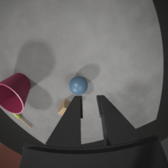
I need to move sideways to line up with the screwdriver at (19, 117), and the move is 24 centimetres to the left.
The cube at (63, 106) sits 24 centimetres from the camera.
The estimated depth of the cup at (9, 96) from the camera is 22 centimetres.
